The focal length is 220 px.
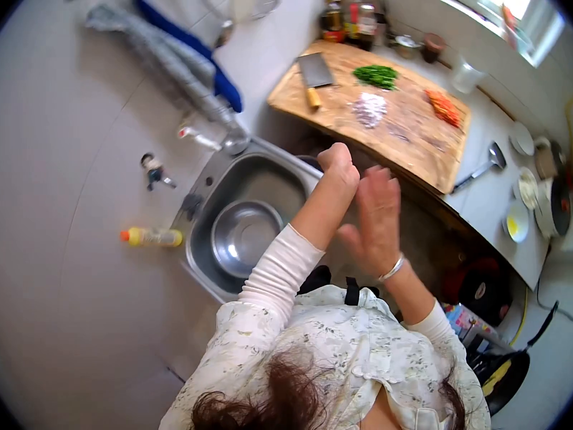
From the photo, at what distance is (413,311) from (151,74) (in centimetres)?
64.2

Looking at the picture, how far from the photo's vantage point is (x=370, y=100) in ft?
1.940

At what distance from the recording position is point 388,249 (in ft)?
0.955

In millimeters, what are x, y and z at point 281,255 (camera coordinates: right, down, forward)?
(-6, 59, 316)

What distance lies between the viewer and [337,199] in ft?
1.044

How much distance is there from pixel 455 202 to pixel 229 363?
2.406 feet

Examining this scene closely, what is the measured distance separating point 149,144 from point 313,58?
2.153 feet

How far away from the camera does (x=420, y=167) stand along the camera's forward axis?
1.867 ft

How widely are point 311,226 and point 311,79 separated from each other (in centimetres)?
58.8

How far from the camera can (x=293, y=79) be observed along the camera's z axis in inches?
26.96

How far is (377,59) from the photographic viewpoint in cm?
65.2

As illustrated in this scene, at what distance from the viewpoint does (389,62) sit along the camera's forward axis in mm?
639

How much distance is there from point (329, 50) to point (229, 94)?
48.0 cm

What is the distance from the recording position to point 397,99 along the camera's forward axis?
0.606 m

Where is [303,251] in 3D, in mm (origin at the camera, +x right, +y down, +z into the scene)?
(25, 53, 314)

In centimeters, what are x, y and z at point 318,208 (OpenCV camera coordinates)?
(4.7, -0.9, 32.1)

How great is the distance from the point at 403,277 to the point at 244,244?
572mm

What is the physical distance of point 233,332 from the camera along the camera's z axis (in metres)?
0.231
